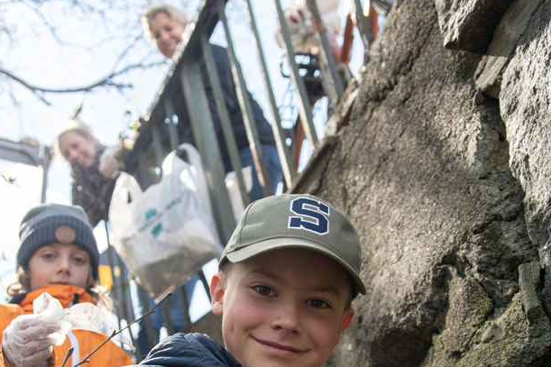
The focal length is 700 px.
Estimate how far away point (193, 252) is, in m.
1.82
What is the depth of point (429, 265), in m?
1.08
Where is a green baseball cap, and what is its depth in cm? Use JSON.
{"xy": [296, 232], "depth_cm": 99.6}
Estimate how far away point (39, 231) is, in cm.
160.9
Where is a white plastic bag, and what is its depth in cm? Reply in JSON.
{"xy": [165, 224], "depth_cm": 185.0}
